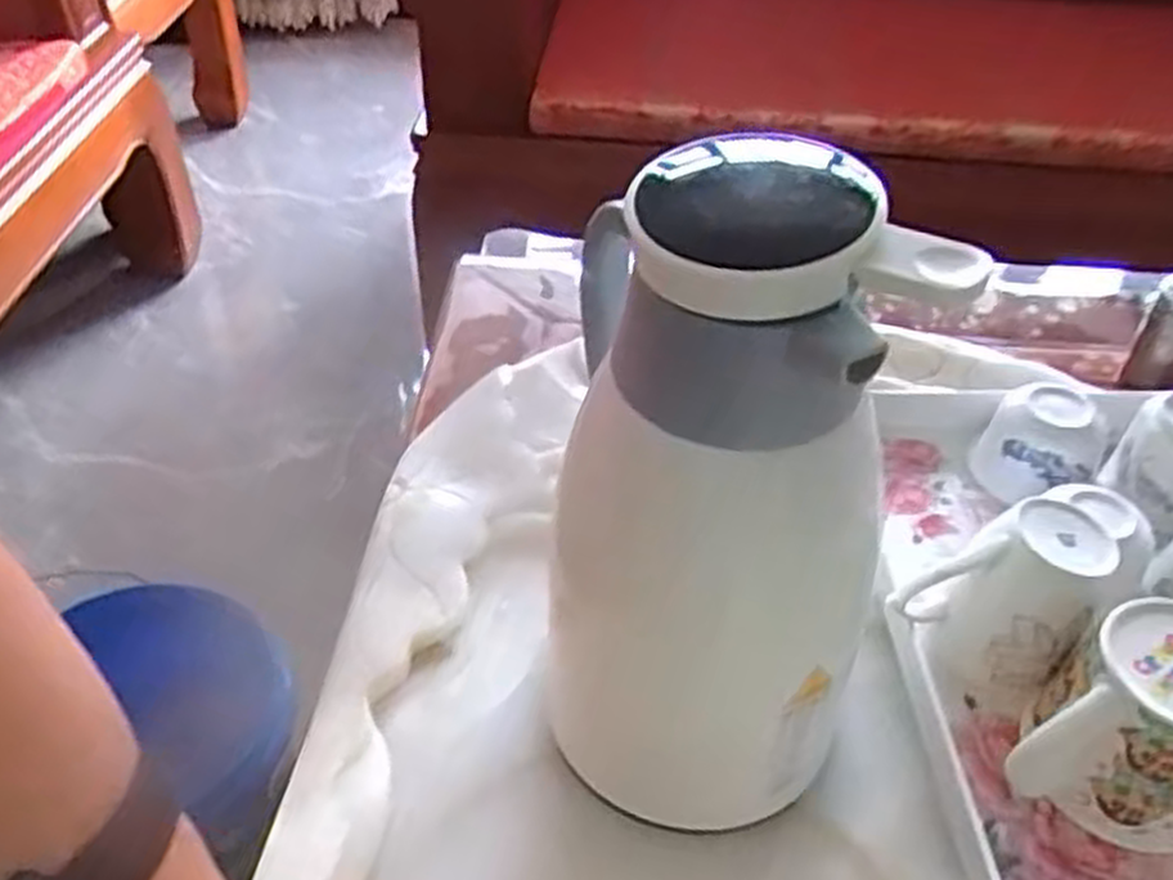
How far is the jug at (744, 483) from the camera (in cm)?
42.9
